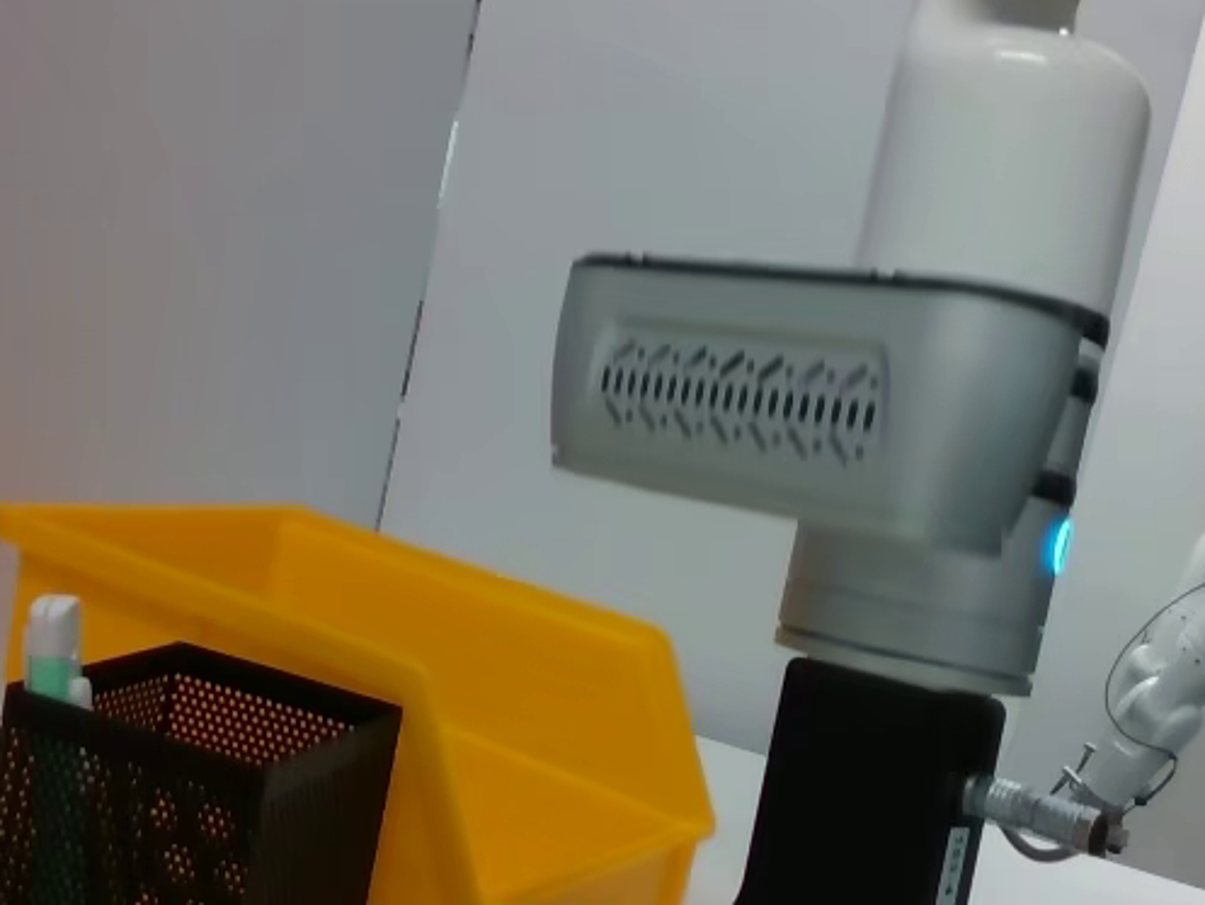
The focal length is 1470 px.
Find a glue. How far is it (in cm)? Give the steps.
Pixel: (56, 663)
Edges: (58, 595), (58, 699)
Apparent span = 699 - 595 = 104 px
Actual span ≈ 2.5 cm
Depth = focal length × actual span / apparent span = 1470 × 2.5 / 104 = 35.3 cm
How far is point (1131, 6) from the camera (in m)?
0.79
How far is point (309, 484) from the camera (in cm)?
81.2
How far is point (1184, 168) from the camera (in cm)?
237.6
